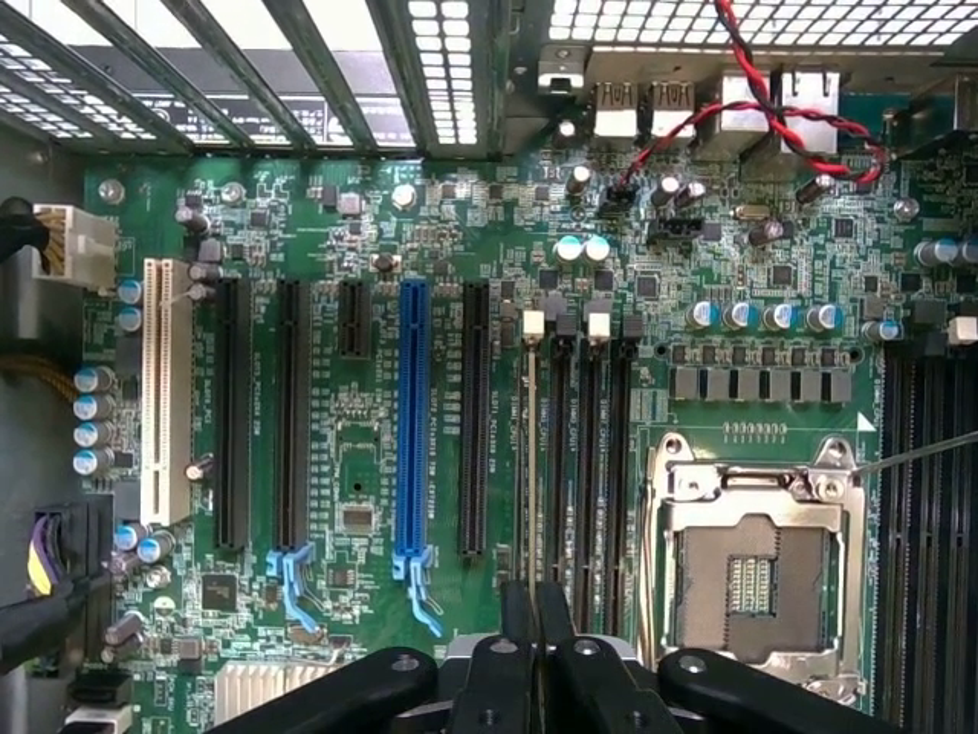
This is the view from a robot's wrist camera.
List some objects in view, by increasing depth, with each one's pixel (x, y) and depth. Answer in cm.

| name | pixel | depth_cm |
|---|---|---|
| white PCI slot | [167, 331] | 19.2 |
| silver capacitor | [693, 193] | 19.3 |
| silver capacitor | [821, 185] | 19.3 |
| silver capacitor | [668, 187] | 19.3 |
| silver capacitor | [769, 231] | 19.4 |
| black RAM slot | [624, 352] | 19.4 |
| silver capacitor | [943, 251] | 19.6 |
| silver capacitor | [193, 220] | 19.7 |
| silver capacitor | [778, 317] | 19.8 |
| blue PCIe slot | [411, 557] | 19.8 |
| silver capacitor | [819, 318] | 19.8 |
| black PCIe slot | [561, 354] | 19.8 |
| black RAM slot | [355, 326] | 20.0 |
| black PCIe slot | [294, 317] | 20.1 |
| black PCIe slot | [233, 373] | 20.2 |
| black RAM slot | [476, 376] | 20.2 |
| silver capacitor | [130, 624] | 20.3 |
| black PCIe slot | [590, 370] | 20.3 |
| black RAM slot | [926, 675] | 20.4 |

